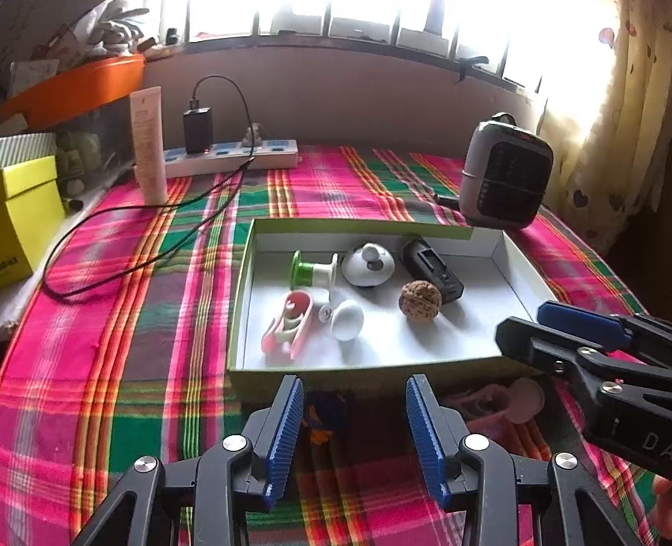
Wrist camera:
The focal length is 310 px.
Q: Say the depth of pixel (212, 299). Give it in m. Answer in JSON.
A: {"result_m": 0.222}
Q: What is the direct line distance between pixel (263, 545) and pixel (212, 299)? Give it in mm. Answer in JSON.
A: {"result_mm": 172}
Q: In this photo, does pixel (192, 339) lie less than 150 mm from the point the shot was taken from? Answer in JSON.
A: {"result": false}
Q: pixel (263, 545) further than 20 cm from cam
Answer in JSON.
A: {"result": false}
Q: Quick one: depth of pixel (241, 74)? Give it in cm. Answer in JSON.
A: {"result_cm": 49.2}
